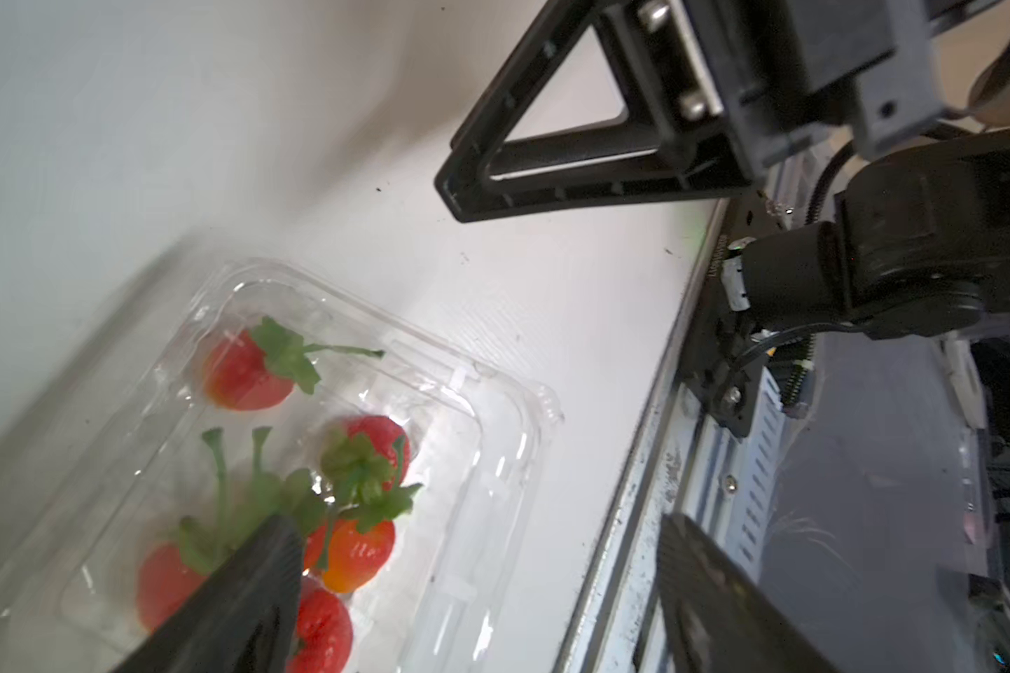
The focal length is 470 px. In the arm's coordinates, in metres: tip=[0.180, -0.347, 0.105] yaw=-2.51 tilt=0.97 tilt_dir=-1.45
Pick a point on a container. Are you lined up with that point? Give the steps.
Container: pixel (50, 628)
Spot straight below the gripper: (343, 500)
Gap right in the picture ≈ -0.071 m
Gap up in the picture ≈ -0.025 m
Picture right, in the arm's axes = (cos(yaw), sin(yaw)) = (cos(-2.51), sin(-2.51)) = (-0.807, -0.590)
Picture up, in the arm's axes = (-sin(yaw), cos(yaw)) = (0.590, -0.807)
Move = gap right × picture right + gap up × picture up = -0.071 × (-0.807, -0.590) + (-0.025) × (0.590, -0.807) = (0.043, 0.062) m
New position = tip + move = (0.180, -0.347) + (0.043, 0.062) = (0.223, -0.285) m
Length of the move = √(0.043² + 0.062²) = 0.075 m
Lined up (within 0.02 m)? 0.075 ≥ 0.02, so no
